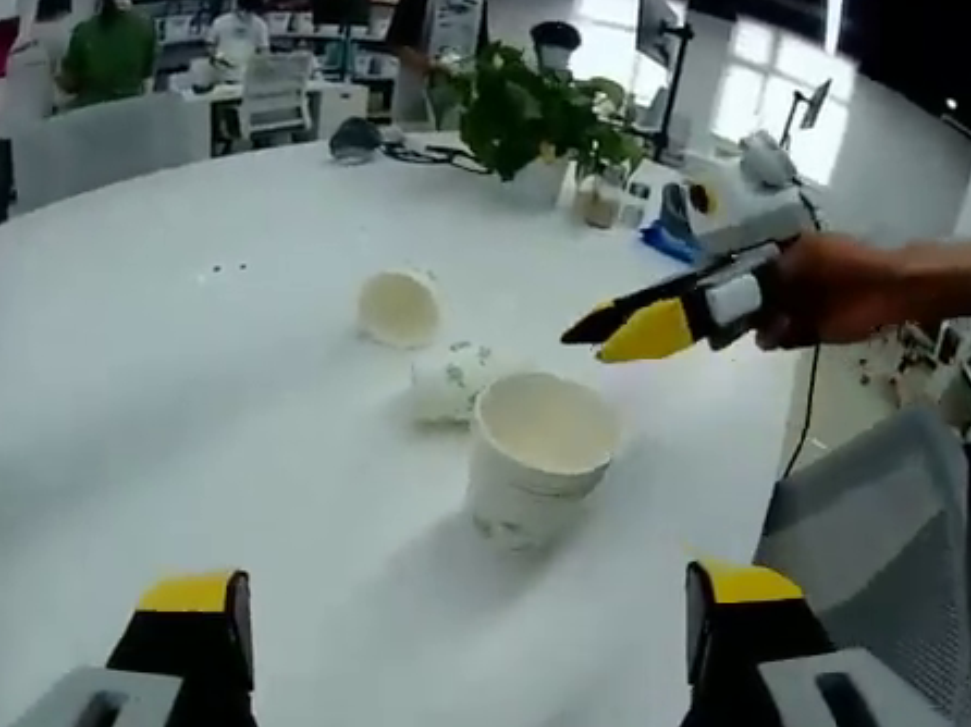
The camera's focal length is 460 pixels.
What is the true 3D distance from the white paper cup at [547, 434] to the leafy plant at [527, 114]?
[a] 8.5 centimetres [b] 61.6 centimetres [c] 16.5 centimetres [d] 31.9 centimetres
[b]
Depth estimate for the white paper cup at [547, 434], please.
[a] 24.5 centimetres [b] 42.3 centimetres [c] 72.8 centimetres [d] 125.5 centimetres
[a]
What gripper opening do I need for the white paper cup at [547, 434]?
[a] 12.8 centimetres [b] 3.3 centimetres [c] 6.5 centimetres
[c]
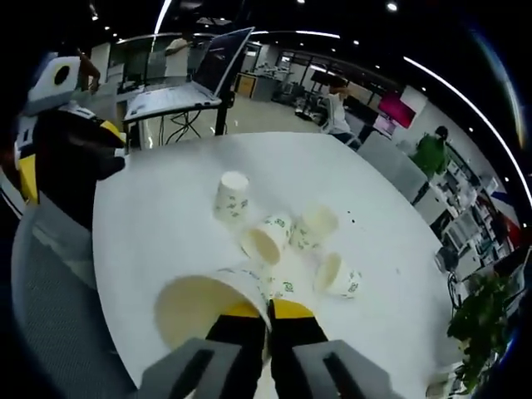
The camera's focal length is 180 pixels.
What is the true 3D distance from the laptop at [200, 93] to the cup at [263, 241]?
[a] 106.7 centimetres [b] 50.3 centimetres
[b]
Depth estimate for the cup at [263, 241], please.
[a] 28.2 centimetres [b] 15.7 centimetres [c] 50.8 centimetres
[a]
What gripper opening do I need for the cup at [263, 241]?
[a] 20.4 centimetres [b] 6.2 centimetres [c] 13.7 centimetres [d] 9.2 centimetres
[b]
